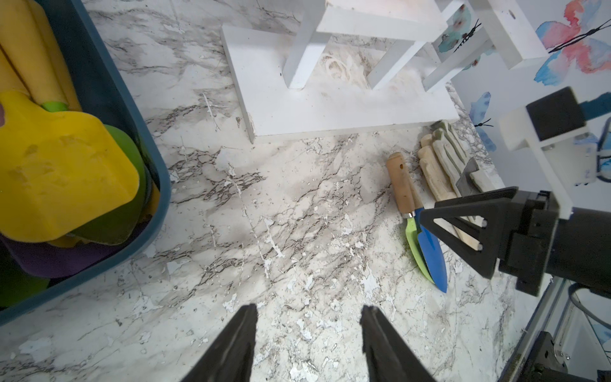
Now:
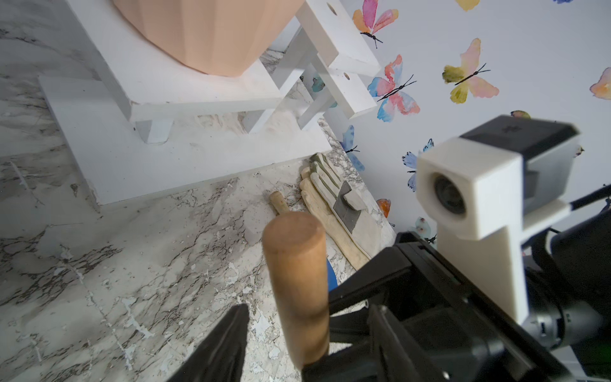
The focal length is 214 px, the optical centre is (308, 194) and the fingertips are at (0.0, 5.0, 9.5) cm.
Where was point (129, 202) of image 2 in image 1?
[273, 139]
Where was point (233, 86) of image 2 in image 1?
[403, 4]
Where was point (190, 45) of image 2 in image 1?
out of view
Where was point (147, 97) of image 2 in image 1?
[338, 1]
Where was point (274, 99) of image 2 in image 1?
[436, 24]
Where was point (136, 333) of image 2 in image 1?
[272, 250]
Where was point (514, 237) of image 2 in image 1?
out of view
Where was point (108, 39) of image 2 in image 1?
out of view
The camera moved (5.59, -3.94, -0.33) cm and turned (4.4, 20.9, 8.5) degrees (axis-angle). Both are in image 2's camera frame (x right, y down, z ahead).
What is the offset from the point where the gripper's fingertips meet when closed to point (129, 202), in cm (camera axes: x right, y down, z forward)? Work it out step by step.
Match in image 1: (273, 139)
Lens distortion: small
With the camera's turn undone = (273, 139) rotated by (-4.4, -20.9, -8.5) degrees = (177, 162)
Disparity in x = 177 − 129 = 48 px
Pixels from centre = 177 − 308 = -131 px
Depth = (focal length × move right − pixels from centre × move ahead) / disparity = (214 × 5.59 − (-131) × (-0.33)) / 48 = (1196.26 − 43.23) / 48 = 1153.03 / 48 = 24.0 cm
Right of the camera = (x − centre x) × depth / focal length = (129 − 308) × 24.0 / 214 = -20.1 cm
Down from the camera = (y − centre y) × depth / focal length = (202 − 194) × 24.0 / 214 = 0.9 cm
From the fingertips = (right, down, depth) − fingertips = (-20.1, 0.9, 24.0) − (0.0, 5.0, 9.5) = (-20.1, -4.1, 14.5) cm
Would the fingertips close on that exact spot? no
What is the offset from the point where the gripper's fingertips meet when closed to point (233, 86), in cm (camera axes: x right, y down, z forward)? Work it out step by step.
Match in image 1: (403, 4)
Lens distortion: small
With the camera's turn undone = (403, 4) rotated by (-4.4, -20.9, -8.5) degrees = (293, 37)
Disparity in x = 293 − 233 = 60 px
Pixels from centre = 293 − 308 = -15 px
Depth = (focal length × move right − pixels from centre × move ahead) / disparity = (214 × 5.59 − (-15) × (-0.33)) / 60 = (1196.26 − 4.95) / 60 = 1191.31 / 60 = 19.9 cm
Right of the camera ≈ -7.0 cm
Down from the camera ≈ -9.5 cm
From the fingertips = (right, down, depth) − fingertips = (-7.0, -9.5, 19.9) − (0.0, 5.0, 9.5) = (-7.0, -14.5, 10.4) cm
Would the fingertips close on that exact spot? no
